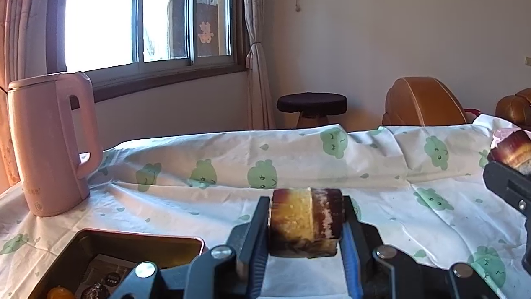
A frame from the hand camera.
Estimate the short brown-and-yellow banded chunk's real width, not how big it looks in the image. 1.1 inches
Could you tell me how far apart the open metal tin @ (102, 240) and the short brown-and-yellow banded chunk @ (304, 222) really are? 9.0 inches
